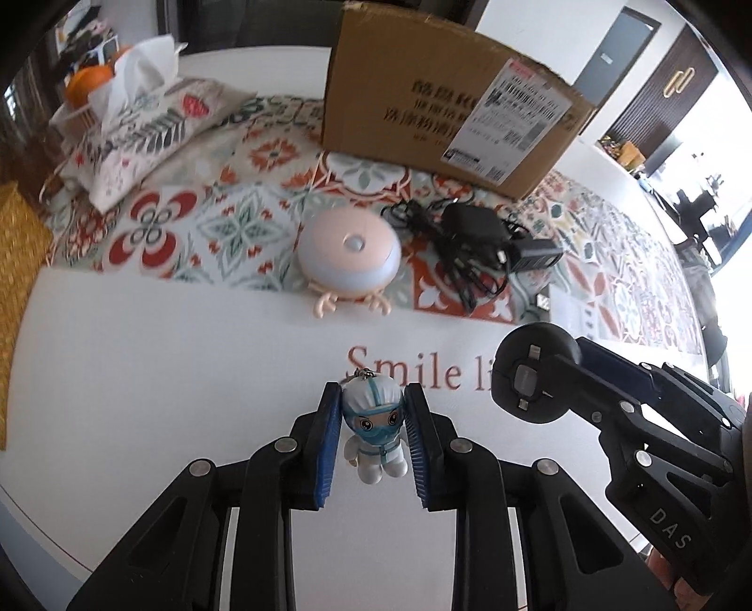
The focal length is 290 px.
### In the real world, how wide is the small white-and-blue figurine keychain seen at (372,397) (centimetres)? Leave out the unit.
2.1

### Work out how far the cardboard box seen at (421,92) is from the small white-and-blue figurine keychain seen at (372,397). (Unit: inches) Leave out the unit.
9.2

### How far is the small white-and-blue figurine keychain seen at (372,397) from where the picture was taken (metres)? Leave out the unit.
0.108

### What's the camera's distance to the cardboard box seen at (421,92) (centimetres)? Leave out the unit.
18.1

